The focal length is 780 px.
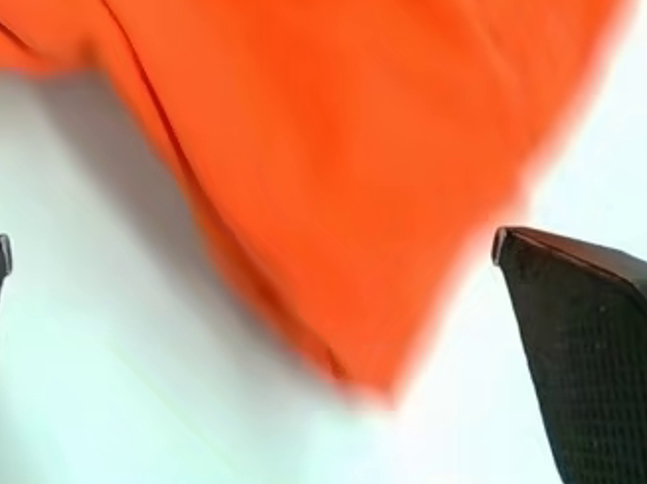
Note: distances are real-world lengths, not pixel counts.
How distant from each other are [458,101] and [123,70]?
7.9cm

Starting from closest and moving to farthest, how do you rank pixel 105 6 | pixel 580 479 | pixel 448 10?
pixel 580 479
pixel 105 6
pixel 448 10

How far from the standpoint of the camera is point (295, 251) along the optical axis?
154 millimetres

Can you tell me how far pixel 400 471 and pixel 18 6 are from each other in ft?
0.406

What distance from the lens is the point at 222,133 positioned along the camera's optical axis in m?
0.147

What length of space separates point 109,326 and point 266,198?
0.146 feet

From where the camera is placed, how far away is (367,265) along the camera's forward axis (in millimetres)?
160

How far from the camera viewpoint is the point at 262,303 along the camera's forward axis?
0.165 metres

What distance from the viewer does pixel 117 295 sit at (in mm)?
165

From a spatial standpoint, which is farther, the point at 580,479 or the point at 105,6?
the point at 105,6

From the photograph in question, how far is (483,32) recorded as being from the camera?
0.608 ft

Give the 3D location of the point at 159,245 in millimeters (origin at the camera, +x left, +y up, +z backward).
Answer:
(36, -1, -170)

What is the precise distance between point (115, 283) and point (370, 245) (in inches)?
2.15

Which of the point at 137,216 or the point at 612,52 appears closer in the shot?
the point at 137,216

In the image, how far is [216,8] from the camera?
6.22 inches

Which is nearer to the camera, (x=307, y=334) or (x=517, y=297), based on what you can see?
(x=517, y=297)

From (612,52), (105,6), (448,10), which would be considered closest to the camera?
(105,6)

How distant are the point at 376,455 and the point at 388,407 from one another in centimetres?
1.0

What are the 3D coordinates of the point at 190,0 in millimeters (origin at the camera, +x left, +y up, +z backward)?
(27, 48, -153)

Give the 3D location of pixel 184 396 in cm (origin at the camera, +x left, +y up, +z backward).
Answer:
(2.9, -3.3, -16.6)

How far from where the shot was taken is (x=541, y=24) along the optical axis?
0.657 ft

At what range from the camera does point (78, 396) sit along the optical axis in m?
0.158

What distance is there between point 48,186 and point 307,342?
6.5 centimetres
